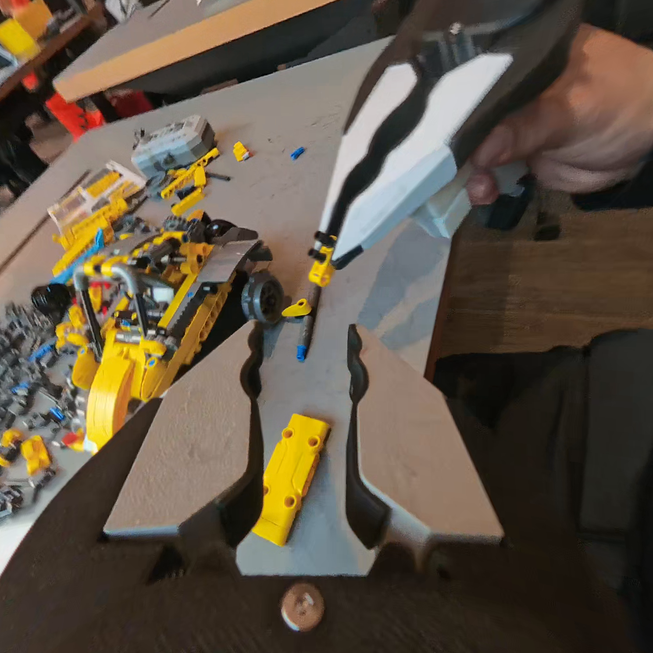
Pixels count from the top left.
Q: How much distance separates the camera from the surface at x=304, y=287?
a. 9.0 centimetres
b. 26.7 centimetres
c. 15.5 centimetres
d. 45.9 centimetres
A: b. 26.7 centimetres
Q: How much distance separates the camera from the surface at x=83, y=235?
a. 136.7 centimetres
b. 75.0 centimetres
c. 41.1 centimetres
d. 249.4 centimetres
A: c. 41.1 centimetres
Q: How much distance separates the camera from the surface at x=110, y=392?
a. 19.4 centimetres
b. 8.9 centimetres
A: a. 19.4 centimetres
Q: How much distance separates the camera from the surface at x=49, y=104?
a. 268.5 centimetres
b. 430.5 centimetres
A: a. 268.5 centimetres
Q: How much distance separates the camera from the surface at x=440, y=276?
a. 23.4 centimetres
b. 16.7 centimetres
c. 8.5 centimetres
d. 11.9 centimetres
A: a. 23.4 centimetres
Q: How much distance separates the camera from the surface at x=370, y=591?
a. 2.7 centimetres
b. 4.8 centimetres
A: b. 4.8 centimetres
